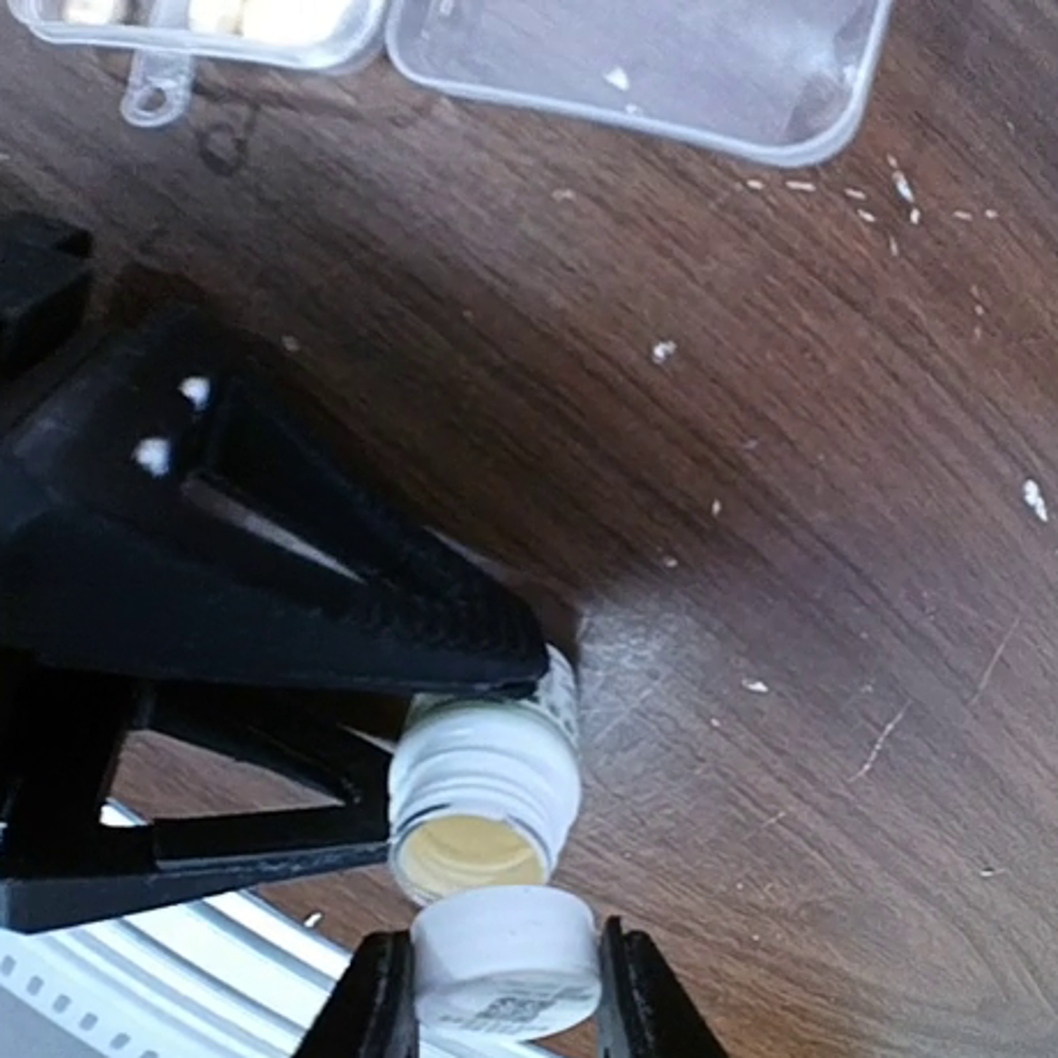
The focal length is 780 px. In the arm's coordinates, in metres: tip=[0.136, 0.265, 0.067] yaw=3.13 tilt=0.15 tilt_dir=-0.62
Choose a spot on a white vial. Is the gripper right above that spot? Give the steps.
White vial: pixel (487, 773)
Where the gripper would land: (507, 966)
Error right in the image ≈ -0.004 m
Error up in the image ≈ 0.018 m
Image right, in the arm's axes = (cos(yaw), sin(yaw)) = (cos(3.13), sin(3.13)) = (-1.000, 0.012)
Image up, in the arm's axes = (-sin(yaw), cos(yaw)) = (-0.012, -1.000)
Move = error right × image right + error up × image up = -0.004 × (-1.000, 0.012) + 0.018 × (-0.012, -1.000) = (0.004, -0.018) m
Target = tip + move = (0.136, 0.265) + (0.004, -0.018) = (0.140, 0.247) m
Distance to move = √(0.004² + (-0.018)²) = 0.018 m
Lined up (within 0.02 m)? 0.018 < 0.02, so yes
